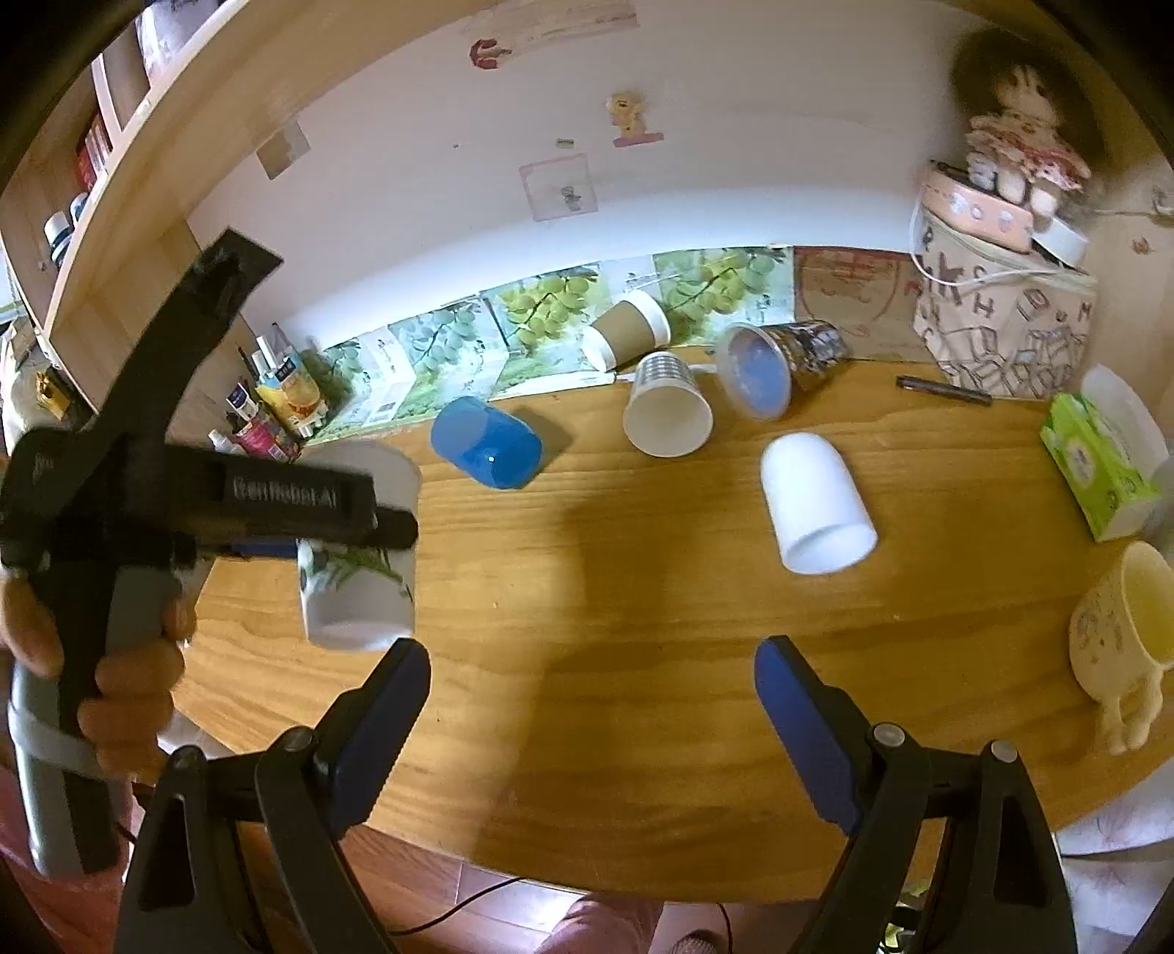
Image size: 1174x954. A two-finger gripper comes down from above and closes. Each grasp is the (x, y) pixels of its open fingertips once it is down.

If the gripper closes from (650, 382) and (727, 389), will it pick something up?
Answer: No

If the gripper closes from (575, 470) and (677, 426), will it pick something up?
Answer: No

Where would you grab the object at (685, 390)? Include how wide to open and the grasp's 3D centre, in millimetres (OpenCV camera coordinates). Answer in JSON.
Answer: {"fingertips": [[626, 399], [707, 385]], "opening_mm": 72, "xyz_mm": [63, -110, 380]}

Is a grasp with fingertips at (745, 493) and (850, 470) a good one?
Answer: Yes

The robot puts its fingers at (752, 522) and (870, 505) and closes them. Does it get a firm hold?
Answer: Yes

